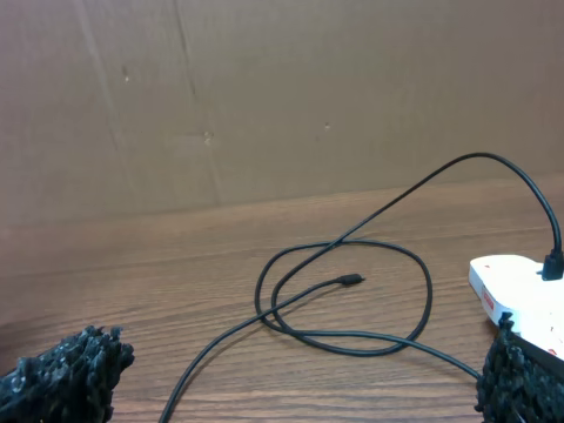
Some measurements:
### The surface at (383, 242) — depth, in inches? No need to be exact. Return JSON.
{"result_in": 19}

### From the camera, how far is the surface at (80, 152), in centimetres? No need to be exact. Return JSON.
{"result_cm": 64}

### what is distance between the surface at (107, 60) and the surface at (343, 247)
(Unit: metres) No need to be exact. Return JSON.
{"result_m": 0.44}

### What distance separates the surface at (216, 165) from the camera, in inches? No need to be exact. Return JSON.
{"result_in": 25}

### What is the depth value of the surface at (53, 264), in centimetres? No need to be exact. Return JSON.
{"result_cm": 56}

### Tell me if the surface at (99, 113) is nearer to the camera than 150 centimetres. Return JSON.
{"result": true}

